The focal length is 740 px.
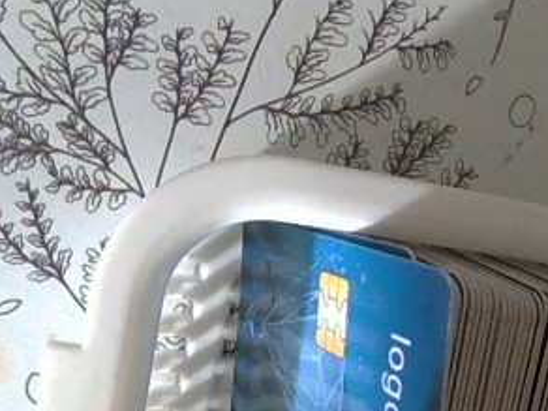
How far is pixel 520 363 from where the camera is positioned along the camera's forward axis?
88mm

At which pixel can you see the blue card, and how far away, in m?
[323,387], 0.107 m

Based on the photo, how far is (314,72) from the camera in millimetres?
134

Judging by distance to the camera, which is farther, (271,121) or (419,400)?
(271,121)

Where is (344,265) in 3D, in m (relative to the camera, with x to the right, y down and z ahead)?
(0.010, 0.008, 0.102)

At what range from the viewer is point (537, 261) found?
10.6 cm

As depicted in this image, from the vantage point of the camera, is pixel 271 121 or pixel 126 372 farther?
pixel 271 121

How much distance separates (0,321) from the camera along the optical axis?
13.4 centimetres

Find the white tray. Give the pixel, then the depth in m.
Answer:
[164,228], 0.093 m

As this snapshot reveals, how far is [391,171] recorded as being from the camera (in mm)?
140

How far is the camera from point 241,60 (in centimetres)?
13.2

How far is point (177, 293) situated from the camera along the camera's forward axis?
13.6 cm

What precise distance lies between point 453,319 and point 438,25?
7.0 cm

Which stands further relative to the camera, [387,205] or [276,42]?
[276,42]

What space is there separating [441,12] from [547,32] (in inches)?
0.88

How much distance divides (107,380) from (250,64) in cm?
6.1

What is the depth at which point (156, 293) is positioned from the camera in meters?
0.096

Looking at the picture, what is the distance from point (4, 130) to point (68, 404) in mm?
52

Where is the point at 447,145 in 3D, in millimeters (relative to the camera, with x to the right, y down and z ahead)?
(34, -12, 141)
